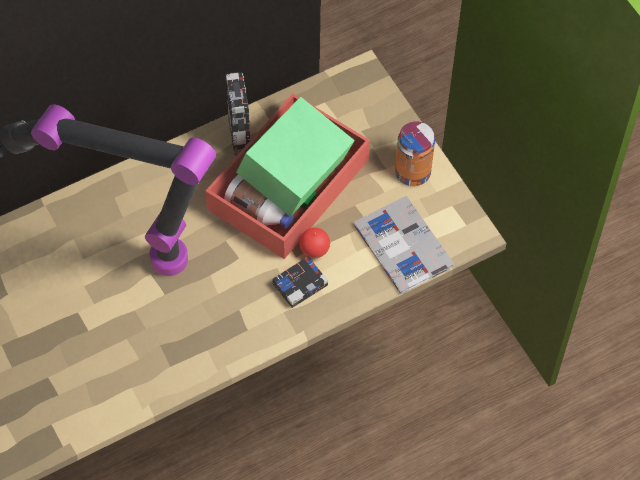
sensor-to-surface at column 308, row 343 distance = 3.44 metres
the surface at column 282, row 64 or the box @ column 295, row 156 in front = the box @ column 295, row 156
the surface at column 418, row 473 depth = 4.29 metres
